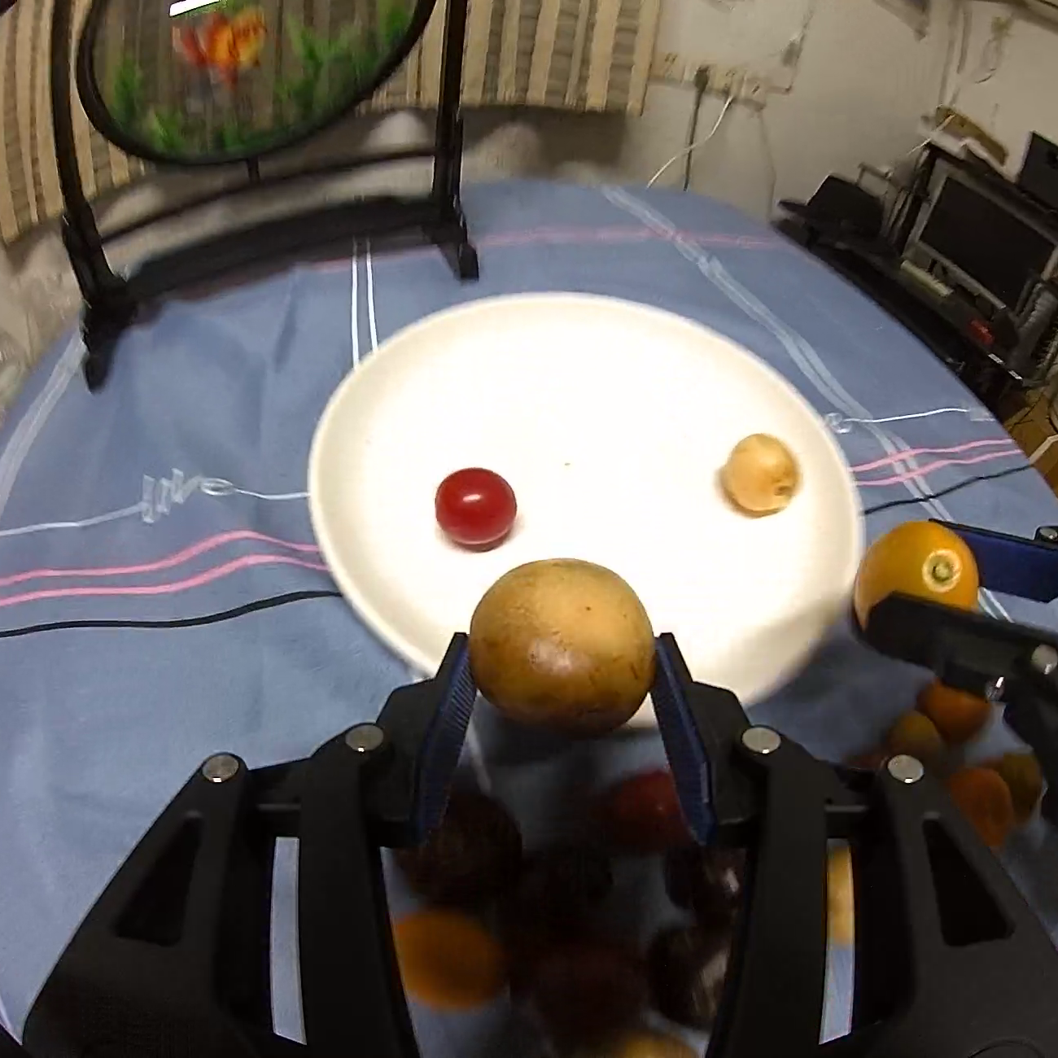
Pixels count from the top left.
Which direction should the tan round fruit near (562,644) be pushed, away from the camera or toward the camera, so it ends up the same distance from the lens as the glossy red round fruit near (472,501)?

away from the camera

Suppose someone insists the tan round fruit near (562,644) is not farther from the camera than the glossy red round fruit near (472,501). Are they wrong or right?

right

